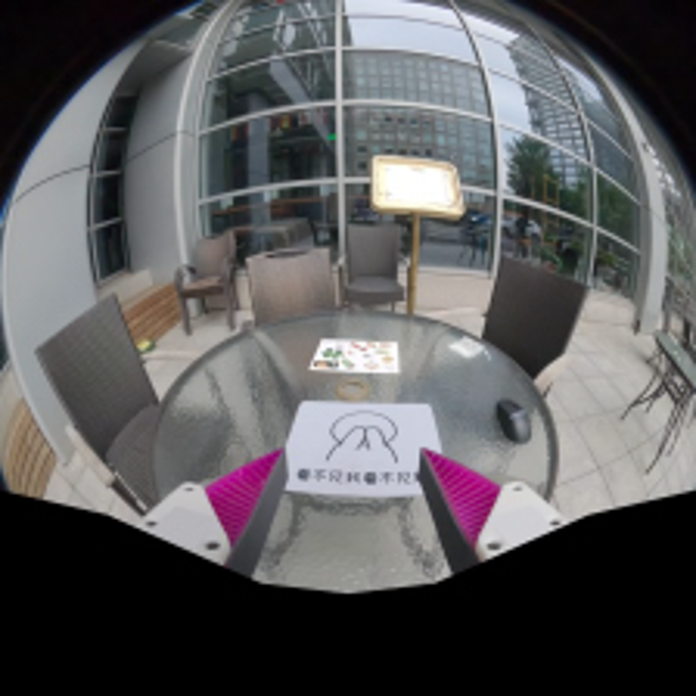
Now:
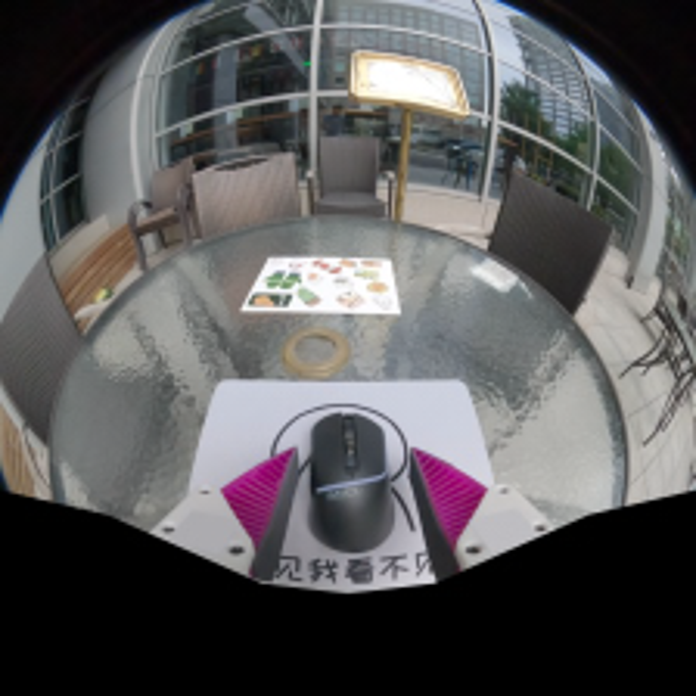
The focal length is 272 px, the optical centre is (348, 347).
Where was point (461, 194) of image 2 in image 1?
[473, 272]
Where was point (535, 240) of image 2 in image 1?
[523, 313]
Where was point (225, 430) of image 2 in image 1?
[307, 422]
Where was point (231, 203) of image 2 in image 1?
[279, 288]
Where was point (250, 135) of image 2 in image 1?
[283, 212]
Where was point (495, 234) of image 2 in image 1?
[490, 312]
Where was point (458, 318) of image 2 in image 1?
[433, 375]
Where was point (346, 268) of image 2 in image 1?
[370, 348]
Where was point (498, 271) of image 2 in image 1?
[470, 345]
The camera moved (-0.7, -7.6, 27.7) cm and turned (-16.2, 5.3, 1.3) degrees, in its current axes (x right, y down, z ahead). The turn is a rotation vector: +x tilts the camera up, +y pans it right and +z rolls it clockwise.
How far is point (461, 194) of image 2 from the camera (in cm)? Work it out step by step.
In image 1: (473, 272)
Lens distortion: too large to triangulate
Depth by eye ≈ 238.9 cm
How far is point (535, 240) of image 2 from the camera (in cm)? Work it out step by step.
In image 1: (523, 313)
Lens distortion: too large to triangulate
Depth by eye ≈ 83.2 cm
